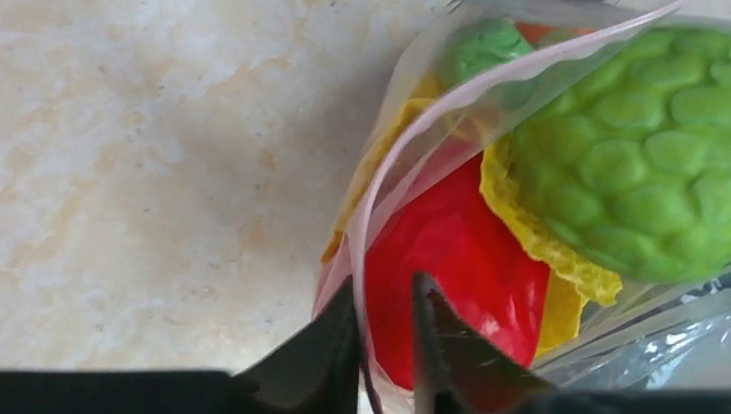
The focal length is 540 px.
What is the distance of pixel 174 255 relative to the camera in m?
0.318

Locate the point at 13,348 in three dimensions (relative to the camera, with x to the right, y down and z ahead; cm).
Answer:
(-18.5, 7.5, 28.9)

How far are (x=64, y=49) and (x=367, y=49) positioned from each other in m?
0.177

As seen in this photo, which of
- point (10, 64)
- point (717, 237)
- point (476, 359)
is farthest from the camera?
point (10, 64)

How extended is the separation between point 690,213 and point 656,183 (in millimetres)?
12

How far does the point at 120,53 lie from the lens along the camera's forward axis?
31.1 cm

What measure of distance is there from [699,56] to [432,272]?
9.5cm

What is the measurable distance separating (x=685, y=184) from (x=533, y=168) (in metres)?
0.040

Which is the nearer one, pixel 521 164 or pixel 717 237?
pixel 717 237

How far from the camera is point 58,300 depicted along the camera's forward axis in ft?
0.975

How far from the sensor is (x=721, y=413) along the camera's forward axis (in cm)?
3.1

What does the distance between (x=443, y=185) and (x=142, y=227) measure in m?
0.207

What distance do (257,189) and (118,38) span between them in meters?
0.114

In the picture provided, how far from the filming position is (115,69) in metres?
0.310

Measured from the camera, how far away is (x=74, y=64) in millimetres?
303

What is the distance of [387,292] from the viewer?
15.8cm

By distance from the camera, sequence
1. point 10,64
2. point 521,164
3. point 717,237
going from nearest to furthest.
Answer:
1. point 717,237
2. point 521,164
3. point 10,64

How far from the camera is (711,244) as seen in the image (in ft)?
0.460

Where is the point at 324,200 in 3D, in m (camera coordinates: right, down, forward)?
(-0.026, -0.004, 0.349)

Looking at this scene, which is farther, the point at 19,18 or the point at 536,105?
the point at 19,18

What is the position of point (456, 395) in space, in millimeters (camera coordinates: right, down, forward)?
(12, 24, 68)

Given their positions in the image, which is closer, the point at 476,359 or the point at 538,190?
the point at 476,359

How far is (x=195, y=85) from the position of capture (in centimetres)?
32.4
